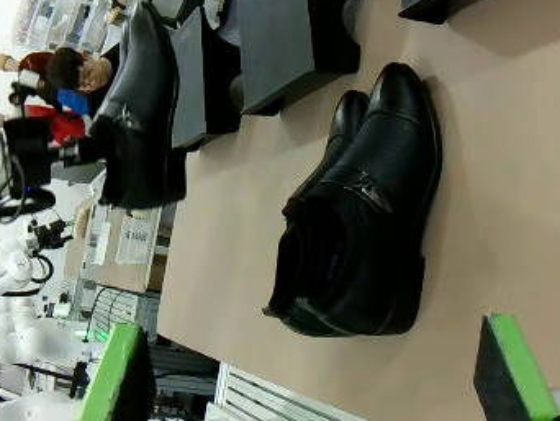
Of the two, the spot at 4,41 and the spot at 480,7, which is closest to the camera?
the spot at 480,7
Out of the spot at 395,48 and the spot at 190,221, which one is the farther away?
the spot at 190,221
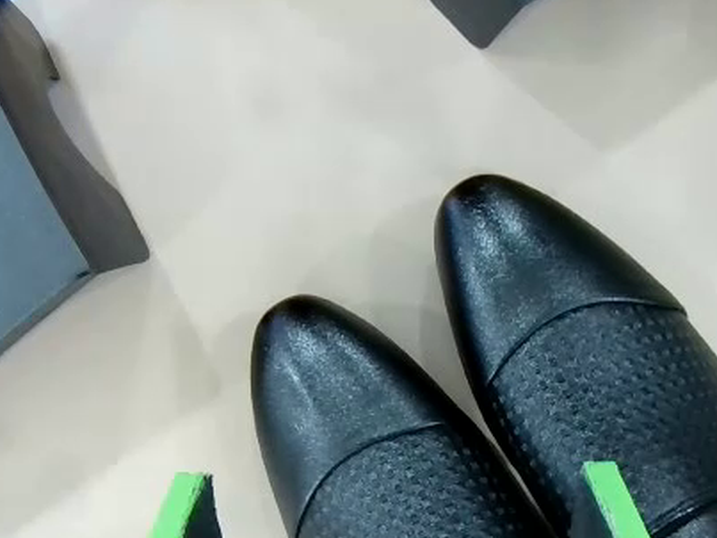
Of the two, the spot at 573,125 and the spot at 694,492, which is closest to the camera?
the spot at 694,492
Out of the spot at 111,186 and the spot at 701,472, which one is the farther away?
the spot at 111,186
